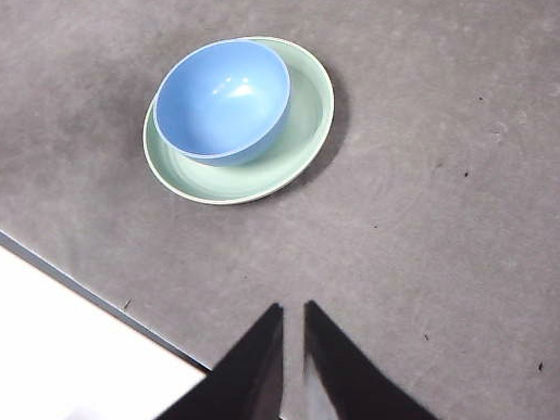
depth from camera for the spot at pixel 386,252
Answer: 16.5 in
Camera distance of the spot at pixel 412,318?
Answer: 15.5 in
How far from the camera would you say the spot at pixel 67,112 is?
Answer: 23.0 in
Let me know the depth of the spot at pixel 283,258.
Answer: 17.4 in
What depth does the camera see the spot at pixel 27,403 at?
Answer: 17.5 in
